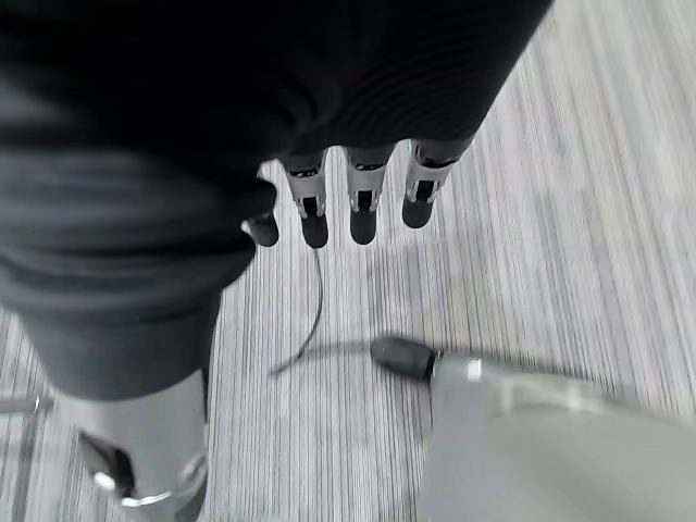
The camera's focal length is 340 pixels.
Would you say the spot at x=291, y=261 sits under 60 inches away from the camera? (yes/no)

Yes.

Please verify whether the lens is less than 20 inches from the spot at x=334, y=344. (yes/no)

No.

What depth does the camera see the spot at x=305, y=318 at in inches?

25.4

The spot at x=608, y=176 is how far from the camera in inches?

24.6

Of the spot at x=154, y=357 and the spot at x=305, y=182, is the latter farther from the camera? (yes/no)

Yes.

I'd like the distance from the camera to the spot at x=507, y=53. Report lengths in inches.

2.2

